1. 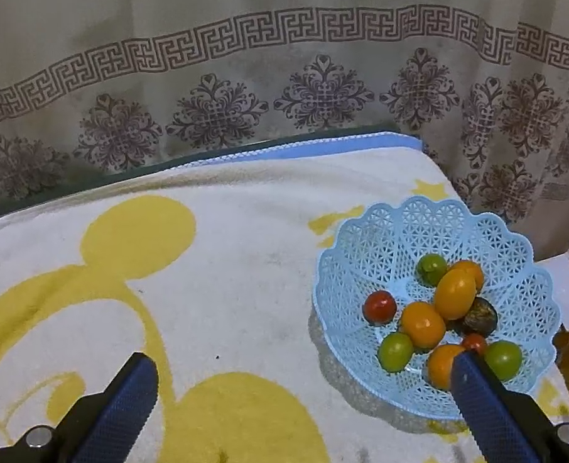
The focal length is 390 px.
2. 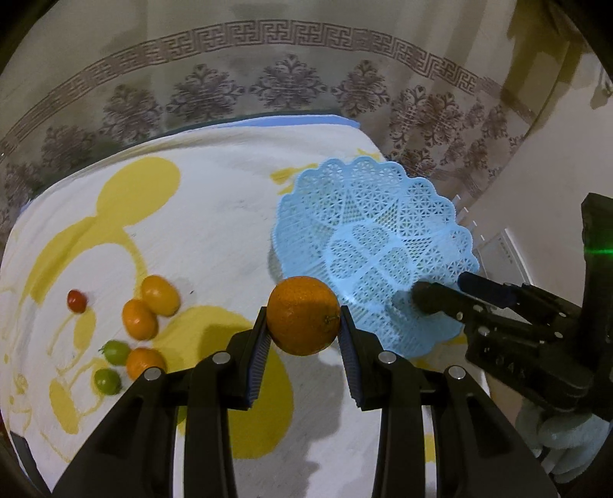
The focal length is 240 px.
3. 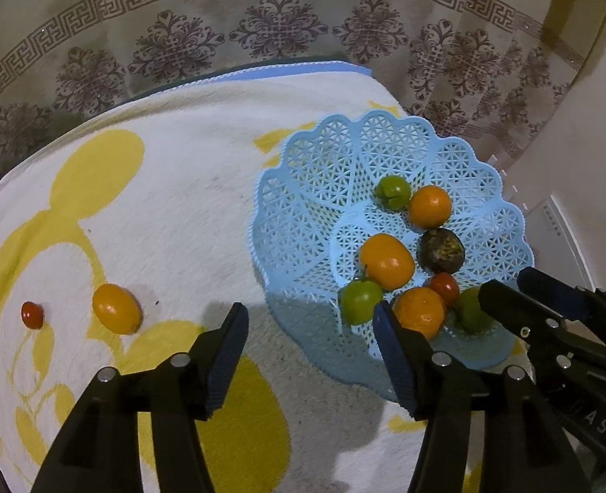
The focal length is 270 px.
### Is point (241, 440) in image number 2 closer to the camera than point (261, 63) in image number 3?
Yes

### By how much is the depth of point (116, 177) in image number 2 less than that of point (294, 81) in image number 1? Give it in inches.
9.5 inches

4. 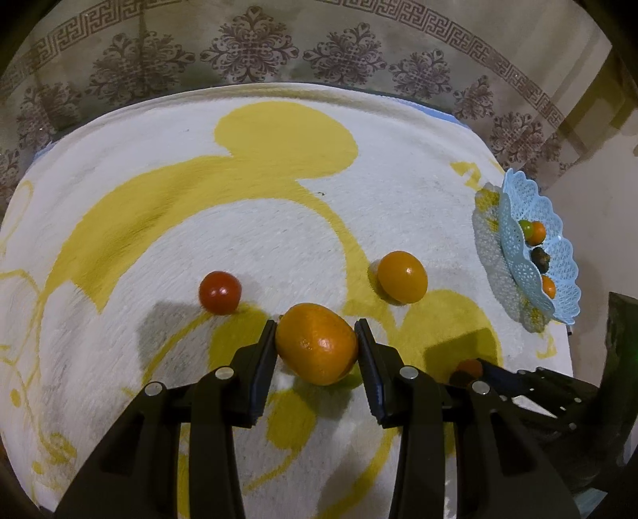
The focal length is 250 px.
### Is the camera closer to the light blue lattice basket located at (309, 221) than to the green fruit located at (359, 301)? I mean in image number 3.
No

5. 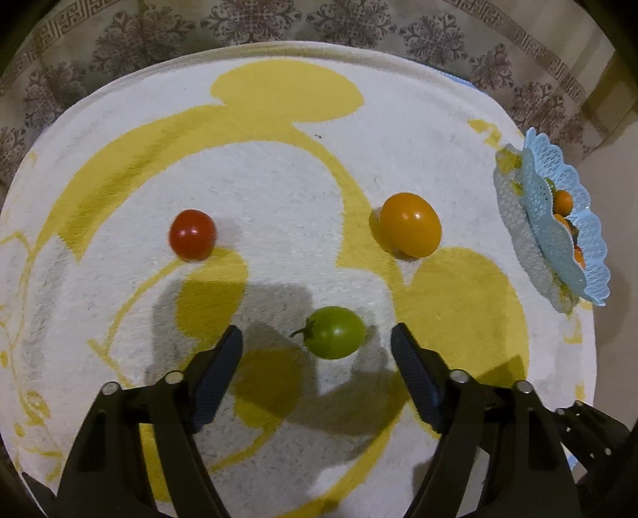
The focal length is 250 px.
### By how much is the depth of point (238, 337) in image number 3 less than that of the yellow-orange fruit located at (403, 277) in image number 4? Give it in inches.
2.4 inches

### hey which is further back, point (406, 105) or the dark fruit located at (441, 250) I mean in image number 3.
Point (406, 105)

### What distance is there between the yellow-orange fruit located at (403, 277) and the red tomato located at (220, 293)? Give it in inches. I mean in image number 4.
~4.8 inches

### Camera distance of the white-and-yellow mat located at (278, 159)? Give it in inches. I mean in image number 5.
~6.4 inches

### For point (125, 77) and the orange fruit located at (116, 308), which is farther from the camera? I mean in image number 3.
Point (125, 77)

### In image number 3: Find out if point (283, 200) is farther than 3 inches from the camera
Yes

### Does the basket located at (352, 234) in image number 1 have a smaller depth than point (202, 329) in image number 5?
No

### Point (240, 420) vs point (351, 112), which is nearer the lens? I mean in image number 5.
Point (240, 420)

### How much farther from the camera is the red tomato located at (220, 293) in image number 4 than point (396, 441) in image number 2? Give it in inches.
4.0 inches

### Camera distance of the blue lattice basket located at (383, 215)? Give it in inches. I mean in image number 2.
~10.9 inches

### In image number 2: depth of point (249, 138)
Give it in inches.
~12.4 inches

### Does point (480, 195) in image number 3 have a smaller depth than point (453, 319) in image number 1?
Yes

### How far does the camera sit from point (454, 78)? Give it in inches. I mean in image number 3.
~14.0 inches

